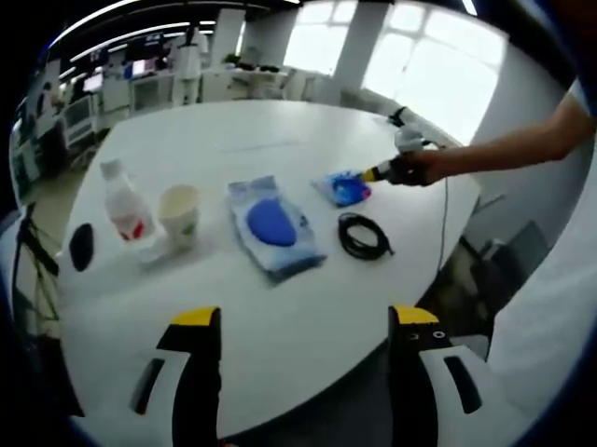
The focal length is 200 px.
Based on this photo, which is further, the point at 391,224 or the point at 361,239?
the point at 391,224

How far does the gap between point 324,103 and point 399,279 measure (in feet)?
5.312

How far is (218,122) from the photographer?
0.642m

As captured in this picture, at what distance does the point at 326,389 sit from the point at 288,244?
236mm

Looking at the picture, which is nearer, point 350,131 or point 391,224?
point 391,224

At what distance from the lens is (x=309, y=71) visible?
3.091m

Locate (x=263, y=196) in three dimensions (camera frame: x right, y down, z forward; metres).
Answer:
(-0.083, -0.054, 0.391)

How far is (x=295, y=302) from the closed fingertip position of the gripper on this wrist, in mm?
158

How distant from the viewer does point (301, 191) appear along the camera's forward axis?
17.63 inches

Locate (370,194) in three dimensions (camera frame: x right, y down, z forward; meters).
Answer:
(0.180, -0.078, 0.514)

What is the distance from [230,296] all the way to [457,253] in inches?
89.00

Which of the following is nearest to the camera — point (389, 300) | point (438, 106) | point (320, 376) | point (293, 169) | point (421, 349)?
point (421, 349)

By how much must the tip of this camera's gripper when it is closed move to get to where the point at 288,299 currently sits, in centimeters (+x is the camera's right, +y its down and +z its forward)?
(-2.0, 5.9, 14.4)

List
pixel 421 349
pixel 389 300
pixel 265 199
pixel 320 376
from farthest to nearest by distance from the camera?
pixel 265 199, pixel 389 300, pixel 320 376, pixel 421 349

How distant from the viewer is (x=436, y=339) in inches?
2.52

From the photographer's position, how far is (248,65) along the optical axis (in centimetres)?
259.3

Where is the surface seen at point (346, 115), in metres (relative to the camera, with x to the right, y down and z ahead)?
(0.274, -0.701, 1.142)

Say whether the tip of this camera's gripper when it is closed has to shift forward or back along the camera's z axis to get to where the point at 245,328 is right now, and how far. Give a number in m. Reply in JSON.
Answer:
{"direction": "forward", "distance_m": 0.100}

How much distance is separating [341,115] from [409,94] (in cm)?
173.4

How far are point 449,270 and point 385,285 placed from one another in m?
1.677

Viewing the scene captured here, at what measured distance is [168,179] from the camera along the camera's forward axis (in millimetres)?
371

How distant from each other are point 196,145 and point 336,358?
61.5 centimetres

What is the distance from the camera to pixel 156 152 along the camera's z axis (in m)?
0.433

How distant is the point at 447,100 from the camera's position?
1560 mm

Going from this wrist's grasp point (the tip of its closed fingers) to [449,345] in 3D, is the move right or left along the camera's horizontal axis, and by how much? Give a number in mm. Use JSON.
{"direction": "right", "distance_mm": 66}

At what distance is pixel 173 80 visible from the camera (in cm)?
106.9

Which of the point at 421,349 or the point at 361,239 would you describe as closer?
the point at 421,349
